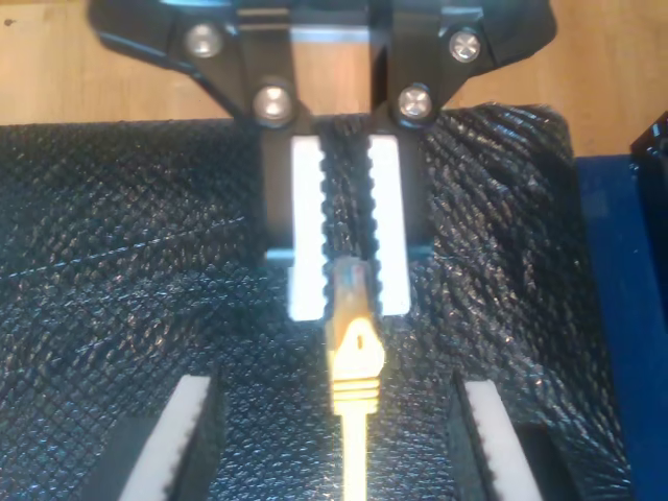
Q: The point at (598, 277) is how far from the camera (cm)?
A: 55.3 cm.
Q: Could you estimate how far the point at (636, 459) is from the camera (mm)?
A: 511 mm.
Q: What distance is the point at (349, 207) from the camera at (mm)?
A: 495 mm.
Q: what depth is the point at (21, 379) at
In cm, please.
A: 45.0 cm.
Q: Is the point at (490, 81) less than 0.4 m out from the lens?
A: Nope.
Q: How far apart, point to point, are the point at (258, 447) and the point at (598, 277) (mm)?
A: 320 mm.
